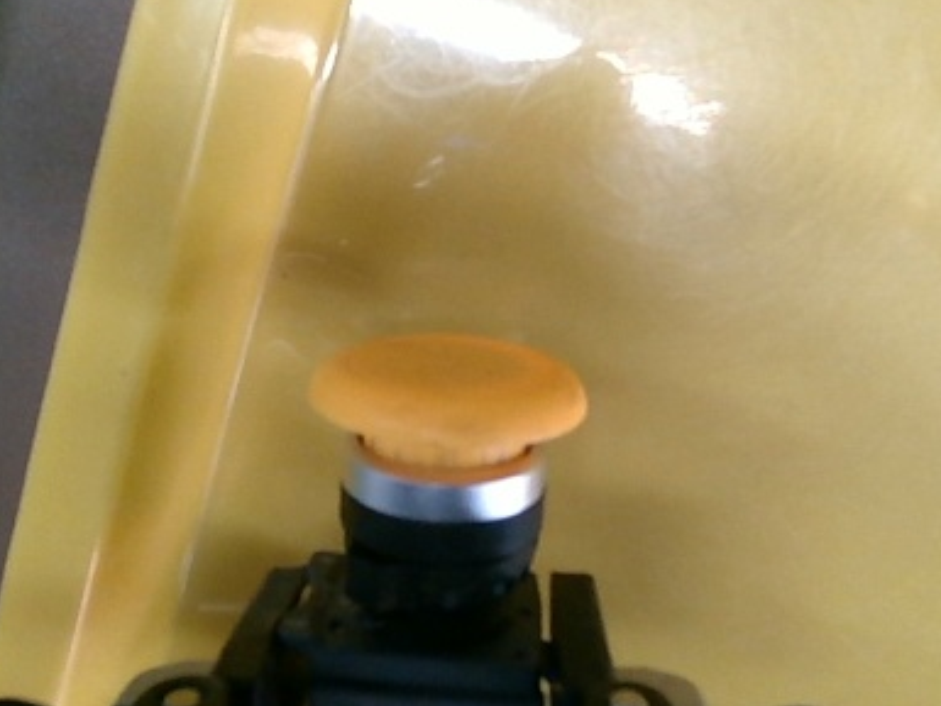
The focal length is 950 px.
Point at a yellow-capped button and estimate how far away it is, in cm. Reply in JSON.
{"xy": [433, 401], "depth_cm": 13.5}
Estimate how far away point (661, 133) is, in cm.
16.7
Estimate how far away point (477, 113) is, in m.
0.165
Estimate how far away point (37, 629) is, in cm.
15.5
